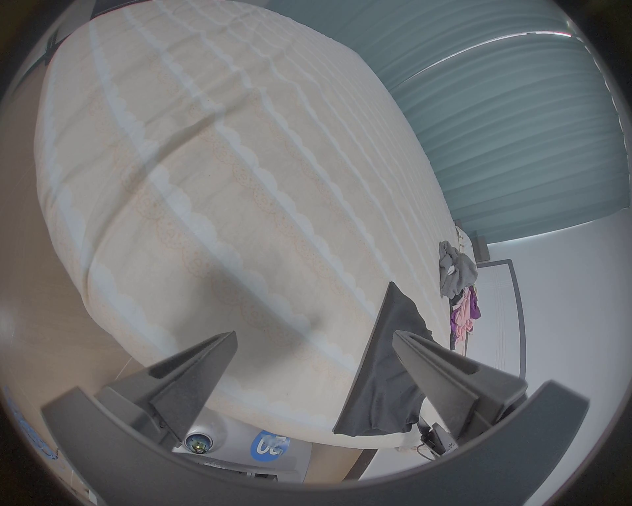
Query: Along the viewing direction, how far away is the surface at <409, 288>? Report lengths in inches.
Result: 12.3
Query: Between the surface at <209, 235> and the surface at <160, 210>, what's the distance? Report lengths in inches.
Result: 1.6
Query: please estimate depth for the surface at <318, 250>
Report lengths in inches.
Result: 7.0
Query: Is the surface at <258, 187> more remote from the camera than the surface at <160, 210>?
Result: yep
